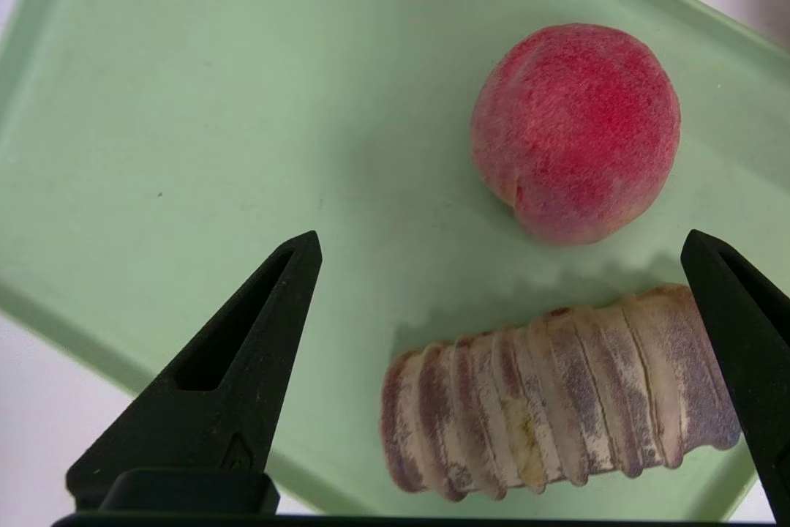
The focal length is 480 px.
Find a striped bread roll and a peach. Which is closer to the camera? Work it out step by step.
Striped bread roll: at (570, 397), depth ≈ 16.8 cm
Peach: at (576, 107), depth ≈ 13.2 cm
Compare the depths: 13.2 < 16.8
Answer: peach
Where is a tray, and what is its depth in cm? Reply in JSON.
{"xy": [212, 126], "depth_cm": 21.7}
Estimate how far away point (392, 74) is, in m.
0.207
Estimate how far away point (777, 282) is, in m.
0.199
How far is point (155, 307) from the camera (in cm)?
22.8
